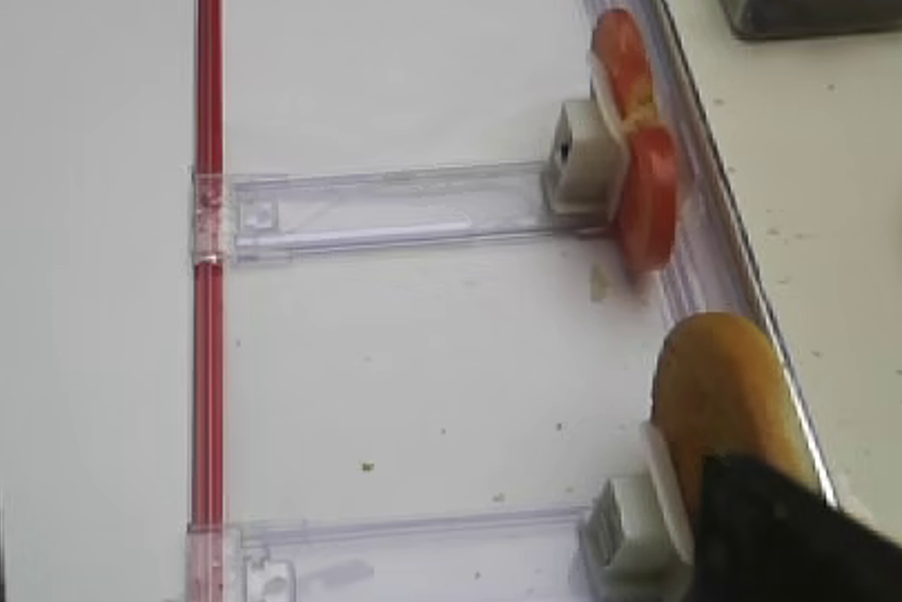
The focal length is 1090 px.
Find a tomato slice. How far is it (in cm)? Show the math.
Pixel: (646, 210)
Edges: (640, 276), (655, 125)
Apparent span = √((655 − 640)² + (276 − 125)²) = 152 px
Physical span ≈ 4.9 cm
Depth = focal length × physical span / apparent span = 1090 × 4.9 / 152 = 35.1 cm
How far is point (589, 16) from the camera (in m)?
0.458
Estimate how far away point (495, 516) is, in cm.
34.1
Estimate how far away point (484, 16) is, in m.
0.460
